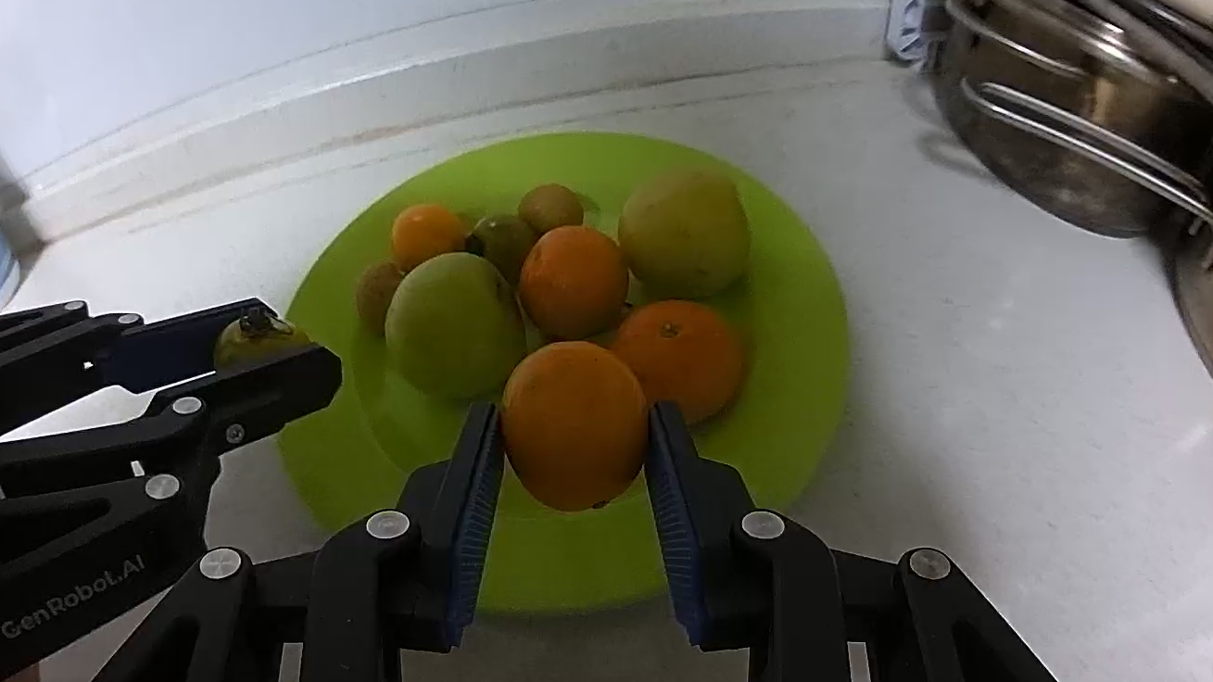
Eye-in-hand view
Left or right: which way does the small orange at pixel [573, 405] travel to reach the lime green plate at pixel [351, 456] in this shot?
=> Left.
What depth direction, closer to the camera or farther from it, takes the small orange at pixel [573, 405] to the lime green plate at pixel [351, 456]?
=> Farther.
Is the small orange at pixel [573, 405] wider than 7 centimetres across? Yes or no?
=> No.
